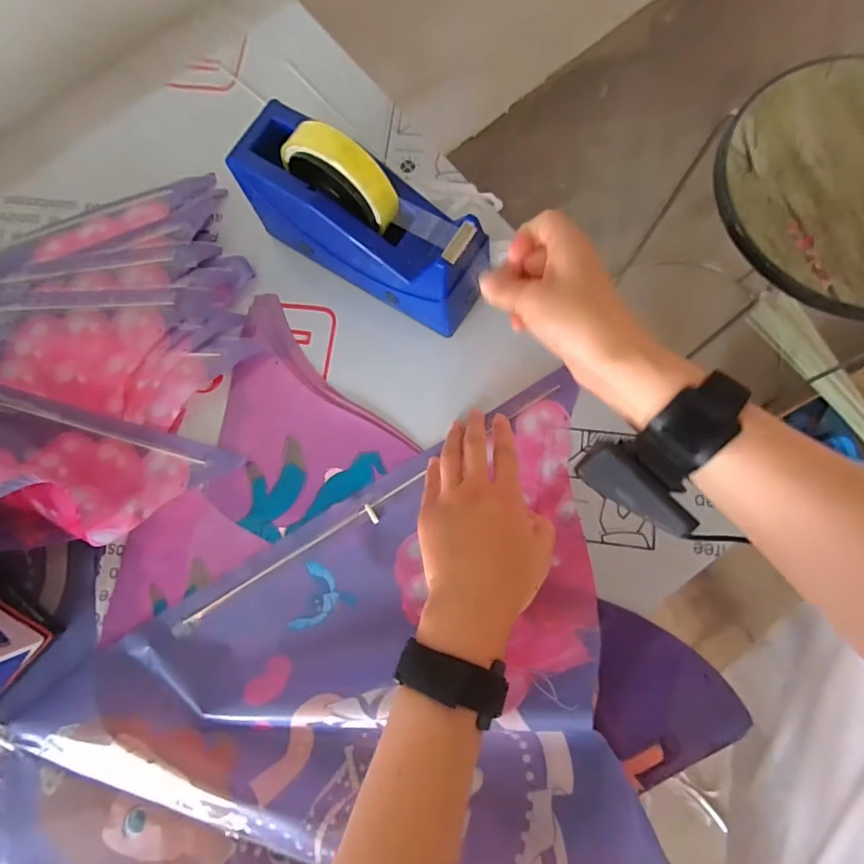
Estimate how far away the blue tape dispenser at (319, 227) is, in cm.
37.4
